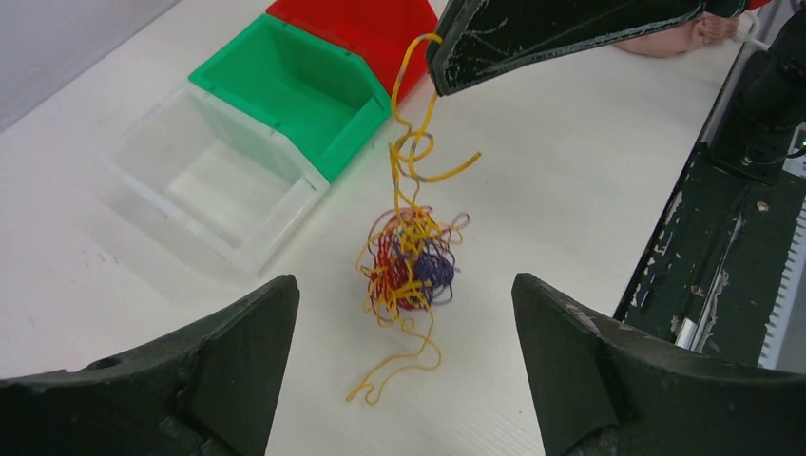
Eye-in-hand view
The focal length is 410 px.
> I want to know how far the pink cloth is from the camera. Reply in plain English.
The camera is separated from the pink cloth by 20.2 inches.
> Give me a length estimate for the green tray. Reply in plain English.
Measured along its longest side, the green tray is about 7.2 inches.
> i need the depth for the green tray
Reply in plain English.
The green tray has a depth from the camera of 20.4 inches.
